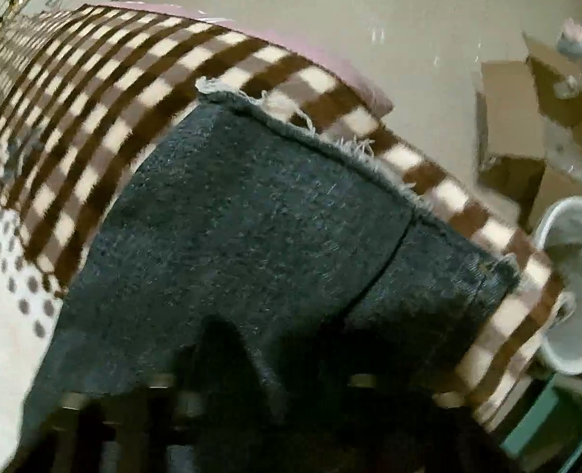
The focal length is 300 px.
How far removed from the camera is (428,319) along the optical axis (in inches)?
4.94

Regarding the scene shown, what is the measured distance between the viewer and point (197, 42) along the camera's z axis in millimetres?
168

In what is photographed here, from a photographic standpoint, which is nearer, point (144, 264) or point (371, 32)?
point (144, 264)

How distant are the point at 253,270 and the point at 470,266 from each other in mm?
108

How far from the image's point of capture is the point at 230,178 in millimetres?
144

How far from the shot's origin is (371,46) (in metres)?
0.72

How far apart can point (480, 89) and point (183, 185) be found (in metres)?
0.90

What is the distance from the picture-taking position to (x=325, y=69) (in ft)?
0.53

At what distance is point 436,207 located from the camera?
0.15 meters

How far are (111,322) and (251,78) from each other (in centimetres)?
15.6

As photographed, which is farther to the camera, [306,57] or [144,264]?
[306,57]

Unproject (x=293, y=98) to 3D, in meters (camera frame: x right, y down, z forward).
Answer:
(0.003, -0.078, 0.155)

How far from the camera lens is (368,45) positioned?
0.72 meters

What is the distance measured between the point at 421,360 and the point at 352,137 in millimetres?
124

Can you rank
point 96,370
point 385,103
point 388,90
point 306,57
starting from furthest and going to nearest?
1. point 388,90
2. point 385,103
3. point 306,57
4. point 96,370

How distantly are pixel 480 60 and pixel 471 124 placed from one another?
0.28 m

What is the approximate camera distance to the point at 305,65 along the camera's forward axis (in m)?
0.16

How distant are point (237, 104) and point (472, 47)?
0.99 m

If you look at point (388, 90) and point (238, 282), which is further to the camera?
point (388, 90)

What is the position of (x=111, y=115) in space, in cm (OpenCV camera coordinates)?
(-11.5, -8.1, 15.6)

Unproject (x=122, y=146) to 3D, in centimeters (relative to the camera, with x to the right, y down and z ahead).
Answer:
(-9.8, -5.5, 15.0)

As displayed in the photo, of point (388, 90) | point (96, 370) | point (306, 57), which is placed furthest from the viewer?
point (388, 90)

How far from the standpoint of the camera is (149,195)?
0.14m
